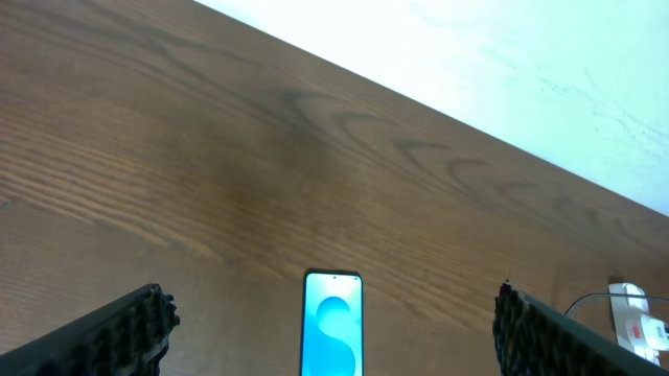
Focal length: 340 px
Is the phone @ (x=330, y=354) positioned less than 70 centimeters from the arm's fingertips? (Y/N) Y
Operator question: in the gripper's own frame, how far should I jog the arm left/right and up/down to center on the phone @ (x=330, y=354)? left: 0.7 centimeters; down: 26.6 centimeters
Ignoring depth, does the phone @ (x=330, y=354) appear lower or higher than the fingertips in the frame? lower
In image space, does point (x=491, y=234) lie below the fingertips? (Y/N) N
